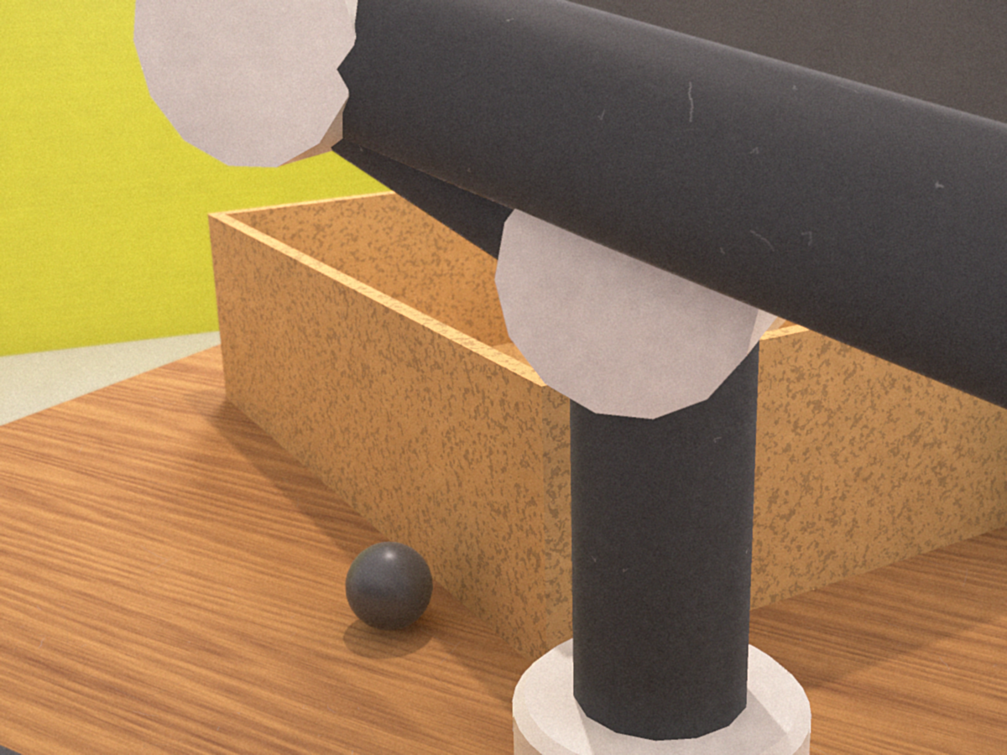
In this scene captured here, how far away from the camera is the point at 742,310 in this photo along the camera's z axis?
0.338 meters

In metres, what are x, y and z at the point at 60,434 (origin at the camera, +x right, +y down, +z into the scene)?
(-0.267, 0.035, 0.781)

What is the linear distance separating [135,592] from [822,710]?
30.3 cm

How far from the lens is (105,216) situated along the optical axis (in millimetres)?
3439

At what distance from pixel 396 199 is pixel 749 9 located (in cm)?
46.9

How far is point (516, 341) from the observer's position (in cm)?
36.7

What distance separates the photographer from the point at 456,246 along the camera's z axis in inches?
34.80

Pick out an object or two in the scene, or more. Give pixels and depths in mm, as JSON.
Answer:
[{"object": "ball", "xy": [388, 585], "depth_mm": 525}]

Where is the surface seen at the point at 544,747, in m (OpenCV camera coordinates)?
(0.013, 0.116, 0.407)

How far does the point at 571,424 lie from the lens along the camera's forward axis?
397 millimetres

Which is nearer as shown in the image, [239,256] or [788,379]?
[788,379]

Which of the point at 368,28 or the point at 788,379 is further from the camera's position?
the point at 788,379

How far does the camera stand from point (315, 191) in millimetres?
3606

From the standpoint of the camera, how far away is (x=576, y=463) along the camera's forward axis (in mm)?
398

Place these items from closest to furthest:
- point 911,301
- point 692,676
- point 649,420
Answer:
point 911,301, point 649,420, point 692,676

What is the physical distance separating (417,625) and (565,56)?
0.297 meters

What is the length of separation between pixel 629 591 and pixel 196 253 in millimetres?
3300

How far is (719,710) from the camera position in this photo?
0.406m
